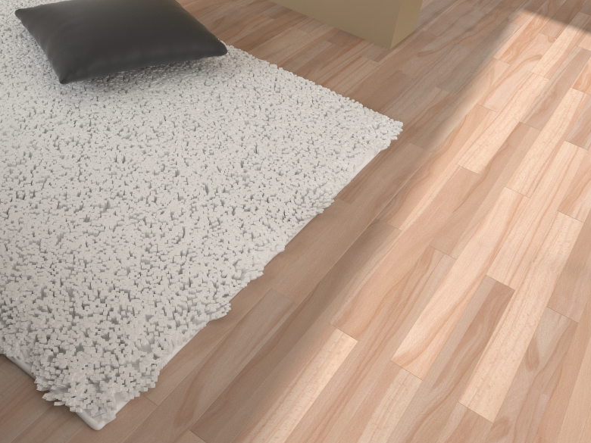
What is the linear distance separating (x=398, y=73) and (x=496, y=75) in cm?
43

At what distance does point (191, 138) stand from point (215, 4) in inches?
41.0

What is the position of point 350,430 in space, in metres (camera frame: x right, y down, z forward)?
(0.12, 0.44, 1.48)

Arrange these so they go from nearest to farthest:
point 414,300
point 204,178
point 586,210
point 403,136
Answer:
1. point 414,300
2. point 204,178
3. point 586,210
4. point 403,136

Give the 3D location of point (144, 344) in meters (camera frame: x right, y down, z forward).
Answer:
(-0.34, 0.27, 1.53)

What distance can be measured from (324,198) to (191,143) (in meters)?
0.46

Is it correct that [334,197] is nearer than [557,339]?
No

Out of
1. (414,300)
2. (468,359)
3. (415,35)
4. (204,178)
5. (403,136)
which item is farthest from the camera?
(415,35)

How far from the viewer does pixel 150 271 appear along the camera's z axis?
167 cm

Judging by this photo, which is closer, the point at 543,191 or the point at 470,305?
the point at 470,305

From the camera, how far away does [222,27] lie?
271 cm

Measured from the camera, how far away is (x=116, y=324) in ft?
5.21

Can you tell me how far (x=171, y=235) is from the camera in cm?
177

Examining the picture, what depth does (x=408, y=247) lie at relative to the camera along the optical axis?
1902 millimetres

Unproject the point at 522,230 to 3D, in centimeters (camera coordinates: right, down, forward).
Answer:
(68, 2, 201)

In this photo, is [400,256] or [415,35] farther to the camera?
[415,35]

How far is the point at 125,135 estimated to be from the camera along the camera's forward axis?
2046 mm

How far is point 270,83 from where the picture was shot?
2371 millimetres

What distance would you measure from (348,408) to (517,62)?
74.0 inches

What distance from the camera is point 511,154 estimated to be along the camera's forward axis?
2.29 m

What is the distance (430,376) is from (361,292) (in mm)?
273

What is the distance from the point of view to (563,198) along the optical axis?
84.7 inches

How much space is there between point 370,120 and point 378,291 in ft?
2.42
